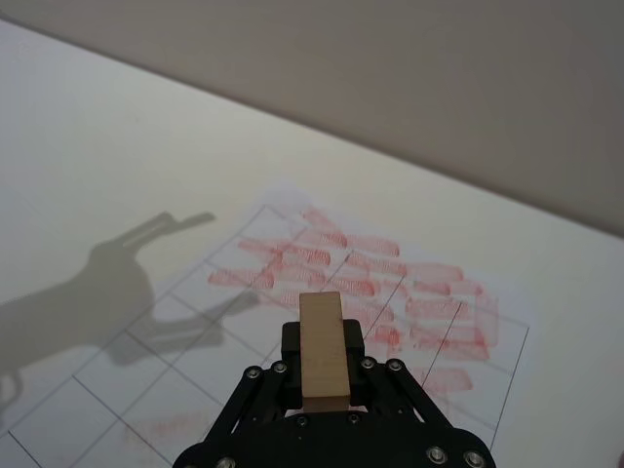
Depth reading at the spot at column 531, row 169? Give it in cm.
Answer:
around 31.8cm
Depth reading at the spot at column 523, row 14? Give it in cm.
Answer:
around 27.1cm
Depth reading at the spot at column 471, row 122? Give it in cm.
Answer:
around 32.6cm
